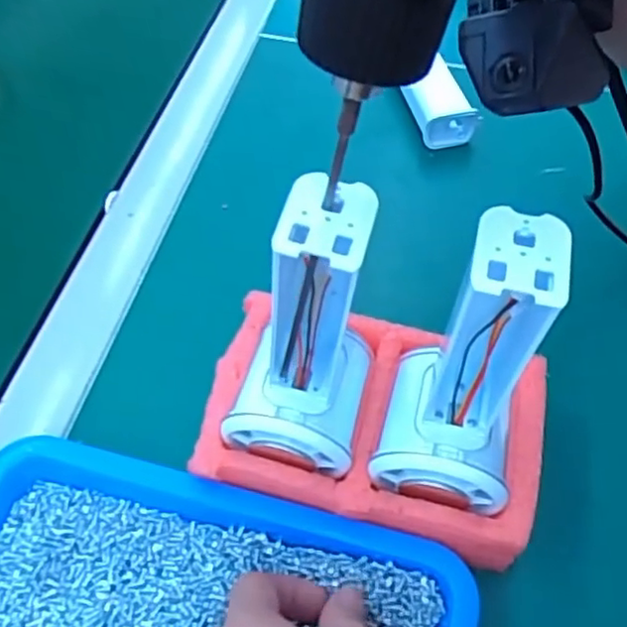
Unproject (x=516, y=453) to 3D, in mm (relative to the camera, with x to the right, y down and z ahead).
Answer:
(86, 60, 270)

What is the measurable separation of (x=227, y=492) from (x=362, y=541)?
6.1cm

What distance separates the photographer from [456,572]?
261mm

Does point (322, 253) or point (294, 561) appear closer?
point (322, 253)

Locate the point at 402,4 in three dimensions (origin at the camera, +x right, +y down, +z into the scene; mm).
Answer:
(18, -62, 127)

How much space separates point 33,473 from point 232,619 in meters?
0.130

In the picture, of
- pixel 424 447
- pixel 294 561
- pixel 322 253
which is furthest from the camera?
pixel 294 561

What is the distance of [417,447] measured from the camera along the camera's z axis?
0.247 m

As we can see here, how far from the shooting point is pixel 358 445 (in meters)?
0.271

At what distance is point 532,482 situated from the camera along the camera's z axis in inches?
10.41

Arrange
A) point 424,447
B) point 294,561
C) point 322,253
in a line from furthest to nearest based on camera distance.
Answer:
point 294,561
point 424,447
point 322,253

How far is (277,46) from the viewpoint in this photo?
522 millimetres

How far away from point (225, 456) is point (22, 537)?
3.83 inches

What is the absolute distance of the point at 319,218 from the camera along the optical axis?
18.3cm

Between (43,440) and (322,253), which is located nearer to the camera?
(322,253)

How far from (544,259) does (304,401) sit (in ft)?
0.377

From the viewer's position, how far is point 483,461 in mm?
244

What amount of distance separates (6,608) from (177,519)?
7.6 cm

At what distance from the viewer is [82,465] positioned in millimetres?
282

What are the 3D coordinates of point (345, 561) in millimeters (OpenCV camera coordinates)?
(14, 104, 268)

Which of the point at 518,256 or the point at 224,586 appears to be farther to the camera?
the point at 224,586

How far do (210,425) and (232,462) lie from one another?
0.069ft

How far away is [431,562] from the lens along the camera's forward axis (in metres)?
0.263
